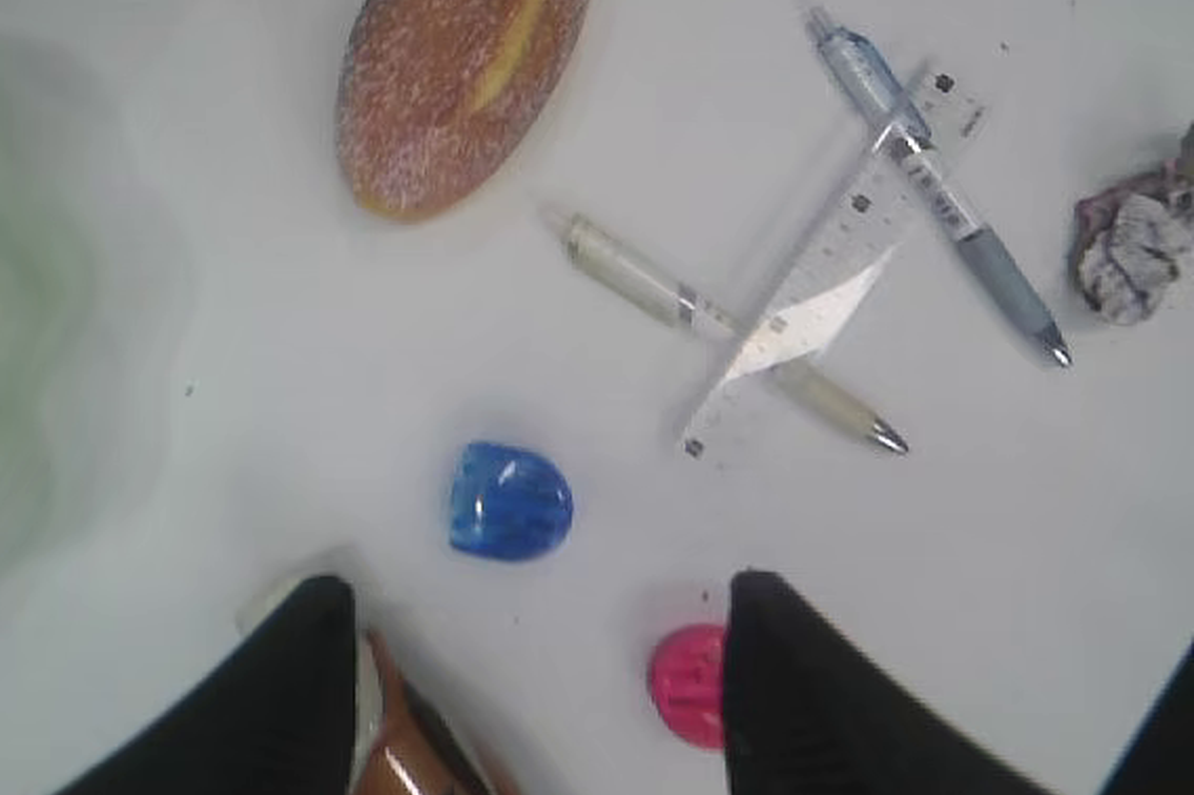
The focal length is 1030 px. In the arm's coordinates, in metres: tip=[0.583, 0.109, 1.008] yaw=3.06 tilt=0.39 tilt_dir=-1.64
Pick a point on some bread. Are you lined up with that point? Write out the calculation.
Bread: at (467, 26)
Going straight down, the gripper lands at: (535, 489)
Offset right in the image ~ -0.021 m
Offset up in the image ~ 0.138 m
Image right, in the arm's axes = (cos(yaw), sin(yaw)) = (cos(3.06), sin(3.06)) = (-0.997, 0.082)
Image up, in the arm's axes = (-sin(yaw), cos(yaw)) = (-0.082, -0.997)
Move = offset right * image right + offset up * image up = -0.021 * (-0.997, 0.082) + 0.138 * (-0.082, -0.997) = (0.010, -0.139) m
Target = tip + move = (0.583, 0.109) + (0.010, -0.139) = (0.593, -0.030) m
Length of the move = sqrt(0.010**2 + (-0.139)**2) = 0.139 m
Lined up (within 0.02 m)? 0.139 >= 0.02, so no
